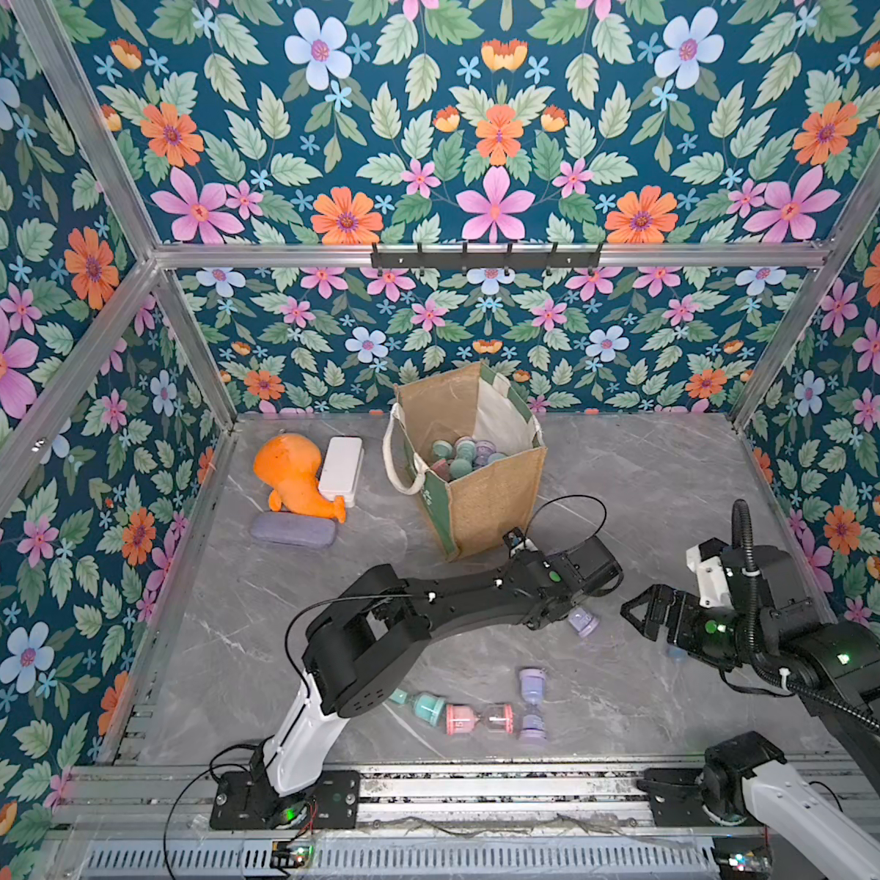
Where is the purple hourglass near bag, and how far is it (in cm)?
(485, 447), 106.9 cm
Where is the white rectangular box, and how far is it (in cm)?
(342, 462), 108.9 cm
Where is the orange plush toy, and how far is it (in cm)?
(288, 464), 104.1 cm
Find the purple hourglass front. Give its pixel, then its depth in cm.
(532, 680), 84.0 cm
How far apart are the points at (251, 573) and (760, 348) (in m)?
1.12
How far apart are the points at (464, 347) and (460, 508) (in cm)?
40.0
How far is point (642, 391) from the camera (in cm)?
121.8
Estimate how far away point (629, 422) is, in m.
1.25
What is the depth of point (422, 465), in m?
0.85
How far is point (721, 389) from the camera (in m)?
1.21
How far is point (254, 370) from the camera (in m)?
1.16
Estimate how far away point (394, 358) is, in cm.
115.1
